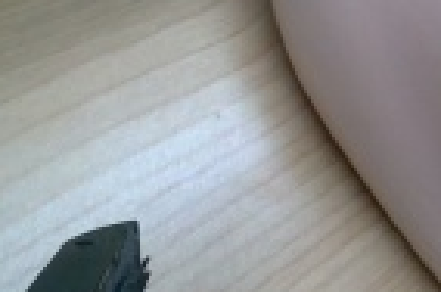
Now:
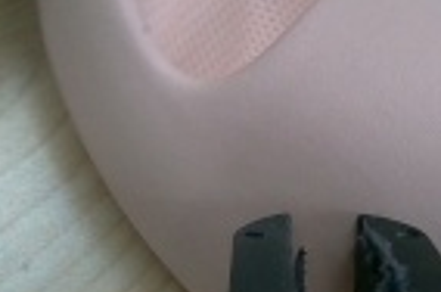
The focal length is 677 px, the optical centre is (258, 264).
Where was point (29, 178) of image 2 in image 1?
[226, 55]
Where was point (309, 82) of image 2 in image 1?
out of view
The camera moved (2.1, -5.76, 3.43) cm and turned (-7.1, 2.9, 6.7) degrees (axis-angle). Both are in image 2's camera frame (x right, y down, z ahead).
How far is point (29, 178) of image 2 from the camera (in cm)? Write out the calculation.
In image 1: (226, 55)
Lens distortion: small
Without the rotation = (226, 55) rotated by (7.1, -2.9, -6.7) degrees = (159, -35)
Disparity in y = -35 - 178 = -213 px
Pixels from centre = -35 - 264 = -299 px
Depth = (focal length * move down - pixels from centre * move ahead) / disparity = (677 * (-5.76) - (-299) * 3.43) / (-213) = (-3899.52 - (-1025.57)) / (-213) = -2873.95 / (-213) = 13.5 cm
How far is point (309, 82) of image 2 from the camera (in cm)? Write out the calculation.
In image 1: out of view, so can't triangulate
Estimated depth ≈ 9.3 cm
